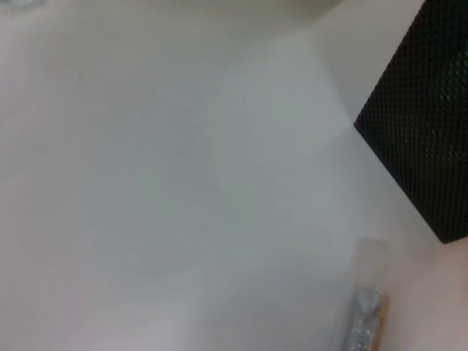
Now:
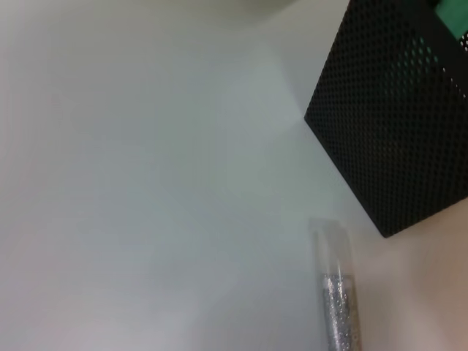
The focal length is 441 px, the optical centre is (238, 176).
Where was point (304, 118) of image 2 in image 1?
[354, 125]
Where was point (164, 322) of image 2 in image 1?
[226, 338]
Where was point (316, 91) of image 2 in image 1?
[370, 100]
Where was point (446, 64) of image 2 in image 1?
out of view
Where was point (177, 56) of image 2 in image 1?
[221, 68]
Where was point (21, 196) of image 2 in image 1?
[79, 216]
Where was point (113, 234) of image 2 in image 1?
[171, 250]
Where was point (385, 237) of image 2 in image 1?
[444, 243]
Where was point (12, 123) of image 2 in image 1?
[64, 144]
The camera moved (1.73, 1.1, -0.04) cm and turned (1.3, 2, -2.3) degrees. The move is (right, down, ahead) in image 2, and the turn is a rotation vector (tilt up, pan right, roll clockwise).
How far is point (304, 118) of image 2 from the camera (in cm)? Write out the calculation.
In image 1: (354, 125)
Lens distortion: small
Without the rotation = (354, 125) rotated by (-1.3, -2, 2.3) degrees = (339, 140)
Disparity in x = 339 - 304 = 35 px
Pixels from centre = 339 - 238 = 101 px
Depth = (focal length * move right - pixels from centre * move ahead) / disparity = (441 * 1.73 - 101 * (-0.04)) / 35 = (762.93 - (-4.04)) / 35 = 766.97 / 35 = 21.9 cm
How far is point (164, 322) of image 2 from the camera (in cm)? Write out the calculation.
In image 1: (226, 338)
Lens distortion: small
Without the rotation = (226, 338) rotated by (-1.3, -2, 2.3) degrees = (204, 349)
Disparity in x = 204 - 164 = 40 px
Pixels from centre = 204 - 238 = -34 px
Depth = (focal length * move right - pixels from centre * move ahead) / disparity = (441 * 1.73 - (-34) * (-0.04)) / 40 = (762.93 - 1.36) / 40 = 761.57 / 40 = 19.0 cm
